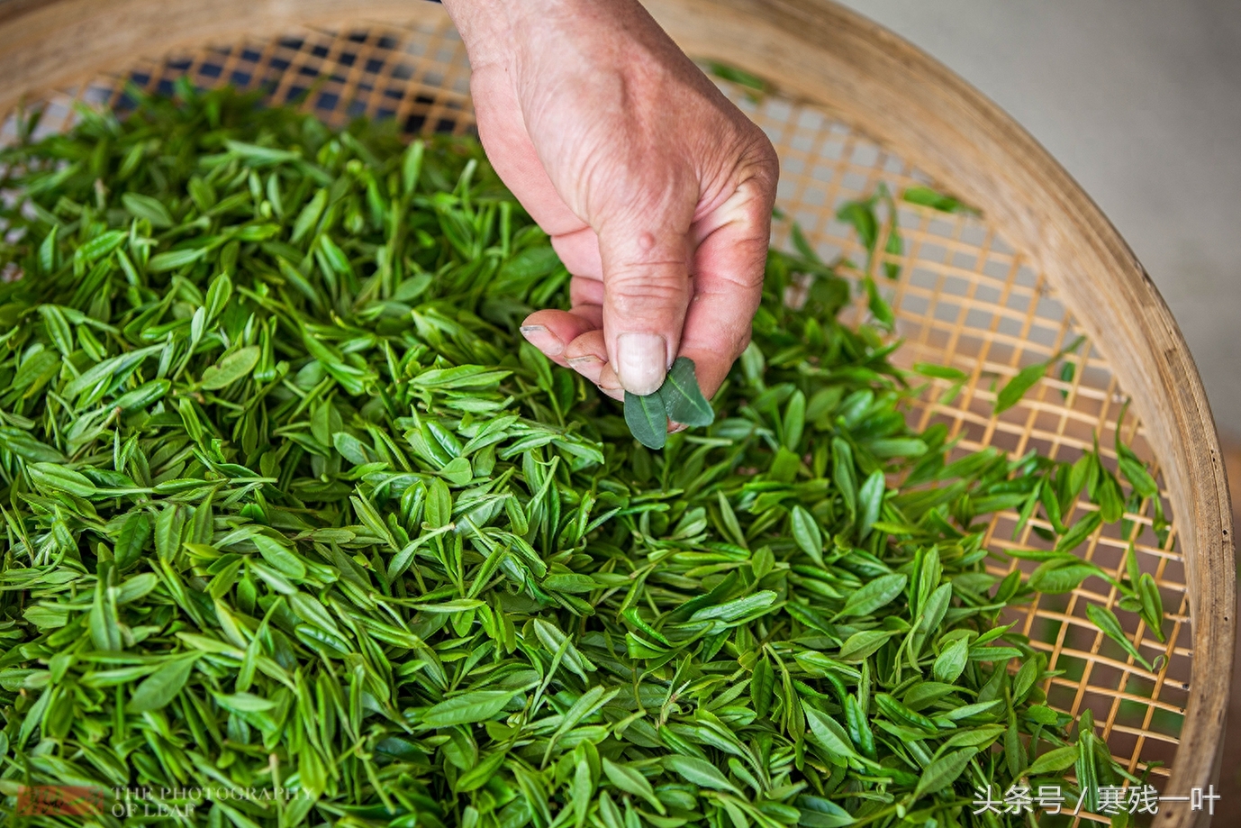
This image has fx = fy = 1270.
> width of the green leaf at pixel (468, 708)?
Best guess: 1.0 centimeters.
> From the image, estimate how long the green leaf at pixel (468, 708) really is.
Estimated 3.1 centimeters.
> From where this photo was taken, how far away is the green leaf at pixel (468, 708)?
I'd estimate 39.1 centimeters.
